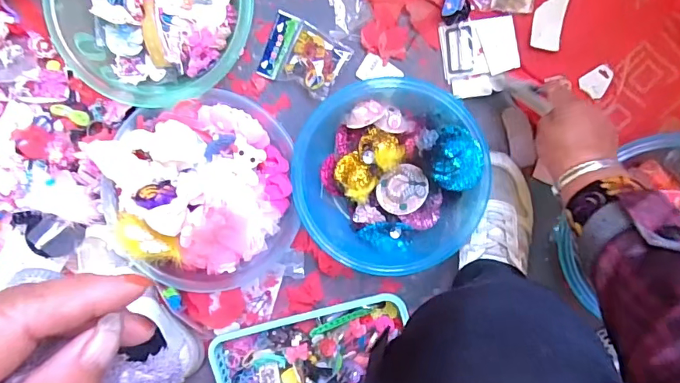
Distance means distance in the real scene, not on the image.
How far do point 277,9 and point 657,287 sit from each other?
0.500 metres

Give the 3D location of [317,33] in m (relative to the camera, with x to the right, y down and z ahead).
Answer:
(-0.028, -0.199, 0.584)

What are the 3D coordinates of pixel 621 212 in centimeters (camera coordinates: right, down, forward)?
(22.3, 1.6, 36.8)

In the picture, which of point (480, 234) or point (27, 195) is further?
point (27, 195)

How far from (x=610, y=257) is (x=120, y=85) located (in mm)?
545

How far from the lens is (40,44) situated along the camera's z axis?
1.978 feet

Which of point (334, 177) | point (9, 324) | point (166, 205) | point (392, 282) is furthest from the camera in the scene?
point (392, 282)

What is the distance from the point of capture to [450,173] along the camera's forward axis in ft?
1.702

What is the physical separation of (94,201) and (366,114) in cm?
36.6

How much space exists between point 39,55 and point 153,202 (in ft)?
0.928

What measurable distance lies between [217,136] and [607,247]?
0.400 meters

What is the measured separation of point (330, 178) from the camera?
1.899ft

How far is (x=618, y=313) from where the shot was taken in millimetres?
335

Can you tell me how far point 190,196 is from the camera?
0.499 m

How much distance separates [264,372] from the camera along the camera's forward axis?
2.047 ft

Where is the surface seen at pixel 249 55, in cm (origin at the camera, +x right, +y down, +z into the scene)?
(-11.8, -17.6, 60.2)

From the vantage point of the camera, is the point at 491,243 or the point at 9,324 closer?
the point at 9,324

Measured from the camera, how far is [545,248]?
62.2cm

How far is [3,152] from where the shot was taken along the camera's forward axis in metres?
0.605

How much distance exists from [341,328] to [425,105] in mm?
306

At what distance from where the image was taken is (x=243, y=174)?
1.708 ft

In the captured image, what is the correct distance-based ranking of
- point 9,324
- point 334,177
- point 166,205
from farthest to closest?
point 334,177 > point 166,205 > point 9,324
